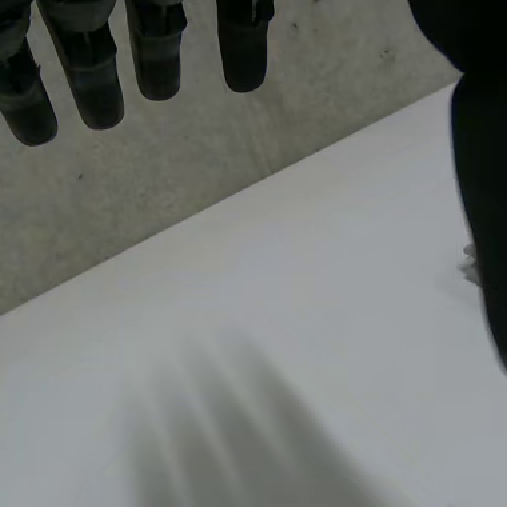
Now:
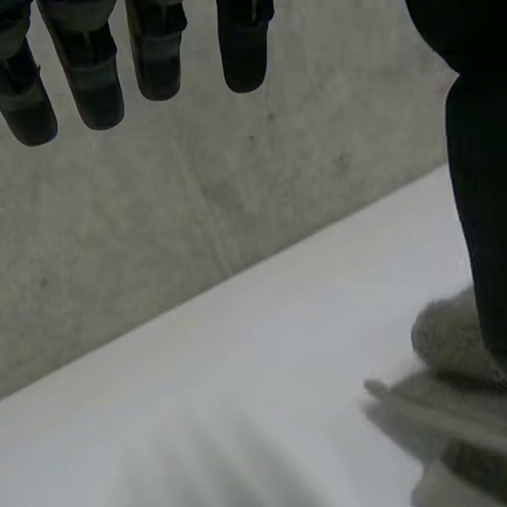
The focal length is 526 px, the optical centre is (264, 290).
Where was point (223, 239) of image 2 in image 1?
[262, 136]
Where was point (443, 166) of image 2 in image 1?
hidden
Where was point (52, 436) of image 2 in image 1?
[100, 322]
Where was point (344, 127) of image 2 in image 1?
[392, 16]
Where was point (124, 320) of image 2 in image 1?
[161, 218]
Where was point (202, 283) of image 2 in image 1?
[239, 182]
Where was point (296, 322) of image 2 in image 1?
[346, 211]
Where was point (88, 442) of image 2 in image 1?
[139, 324]
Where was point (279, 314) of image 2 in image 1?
[326, 205]
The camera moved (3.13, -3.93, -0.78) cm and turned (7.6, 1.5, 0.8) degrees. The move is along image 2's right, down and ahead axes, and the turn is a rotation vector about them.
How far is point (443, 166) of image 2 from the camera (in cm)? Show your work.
Same point in image 1: hidden, so can't triangulate
Depth: about 80.6 cm
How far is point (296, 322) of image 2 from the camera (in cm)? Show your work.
Same point in image 1: (346, 211)
Lens distortion: small
With the camera's turn undone = (346, 211) rotated by (-7.6, -1.5, -0.8) degrees = (330, 280)
Parallax in y = 280 - 322 = -42 px
Pixels from centre = 280 - 290 = -10 px
Depth = (focal length * move down - pixels from centre * move ahead) / parallax = (526 * (-3.93) - (-10) * (-0.78)) / (-42) = (-2067.18 - 7.8) / (-42) = -2074.98 / (-42) = 49.4 cm
